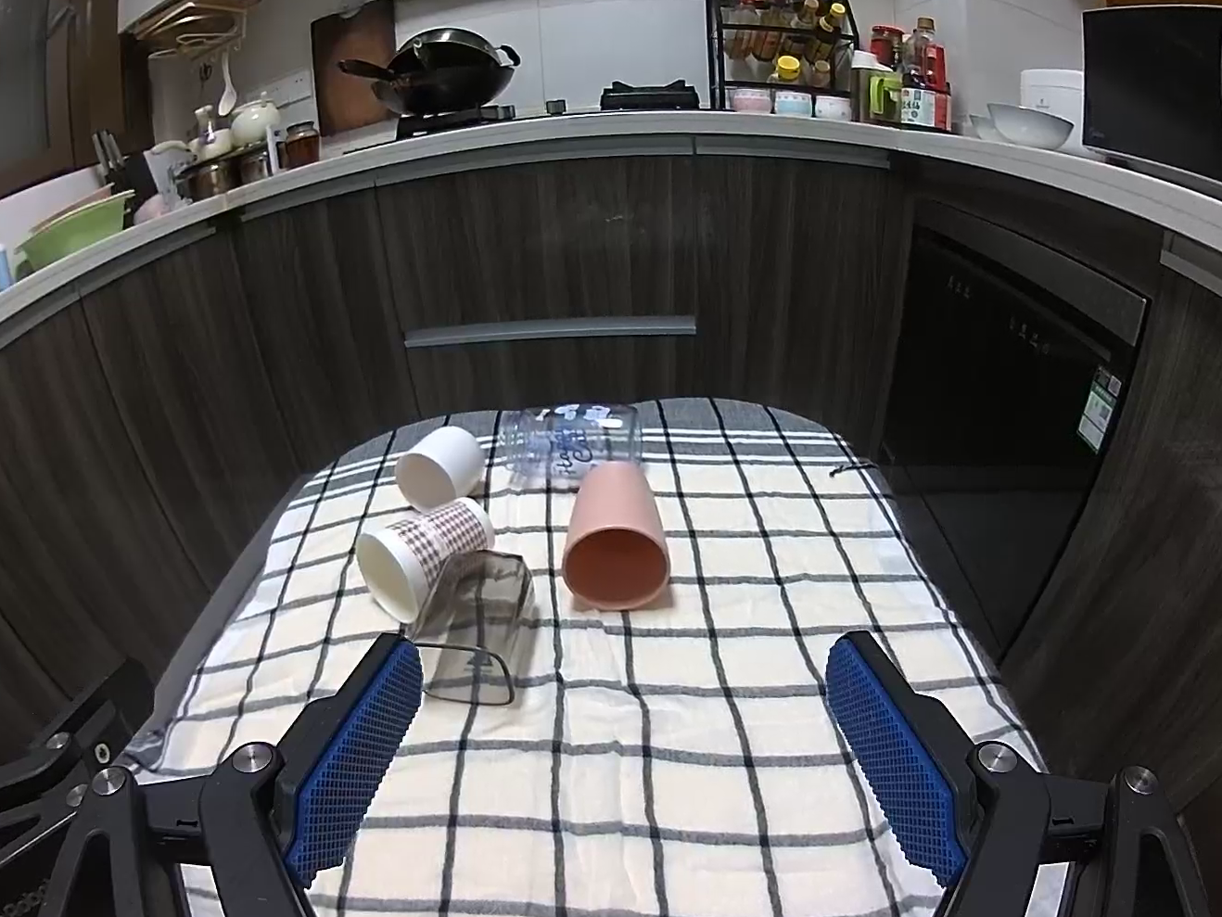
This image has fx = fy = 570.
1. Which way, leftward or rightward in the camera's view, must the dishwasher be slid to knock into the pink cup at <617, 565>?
leftward
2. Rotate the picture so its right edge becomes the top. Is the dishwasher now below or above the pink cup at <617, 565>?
above
